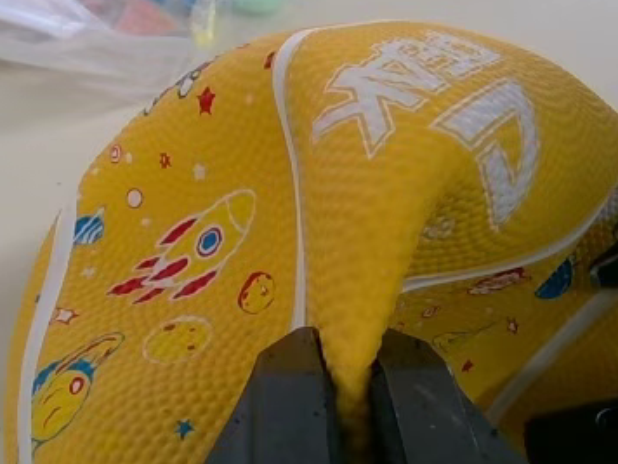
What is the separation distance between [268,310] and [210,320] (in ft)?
0.05

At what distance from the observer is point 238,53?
0.443 feet

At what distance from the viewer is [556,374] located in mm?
170

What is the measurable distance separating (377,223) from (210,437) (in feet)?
0.13

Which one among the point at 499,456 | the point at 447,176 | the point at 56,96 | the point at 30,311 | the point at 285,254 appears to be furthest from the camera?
the point at 56,96

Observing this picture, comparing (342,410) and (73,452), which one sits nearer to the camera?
(342,410)

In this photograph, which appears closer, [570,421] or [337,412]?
[337,412]

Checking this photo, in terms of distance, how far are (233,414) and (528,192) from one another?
65mm

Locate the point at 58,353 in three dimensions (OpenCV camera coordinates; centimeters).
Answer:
(-5.1, 2.4, 13.4)

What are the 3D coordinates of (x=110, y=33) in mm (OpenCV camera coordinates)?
(-109, -108, 374)

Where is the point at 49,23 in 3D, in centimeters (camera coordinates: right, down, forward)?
(-13.9, -11.1, 36.5)

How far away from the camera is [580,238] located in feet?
0.46

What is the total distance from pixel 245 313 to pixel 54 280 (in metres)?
0.06

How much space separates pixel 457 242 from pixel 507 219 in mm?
11

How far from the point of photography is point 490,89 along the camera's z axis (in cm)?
10.7

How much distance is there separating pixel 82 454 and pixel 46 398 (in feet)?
0.08

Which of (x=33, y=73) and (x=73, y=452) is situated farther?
(x=33, y=73)

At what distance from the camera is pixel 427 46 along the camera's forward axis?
0.11 m

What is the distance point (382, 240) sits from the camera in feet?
0.28

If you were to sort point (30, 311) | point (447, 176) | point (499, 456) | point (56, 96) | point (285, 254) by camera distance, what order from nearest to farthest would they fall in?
point (499, 456) < point (447, 176) < point (285, 254) < point (30, 311) < point (56, 96)

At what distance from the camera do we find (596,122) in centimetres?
13.0

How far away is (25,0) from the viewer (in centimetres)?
36.2

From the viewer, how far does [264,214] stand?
0.12 metres
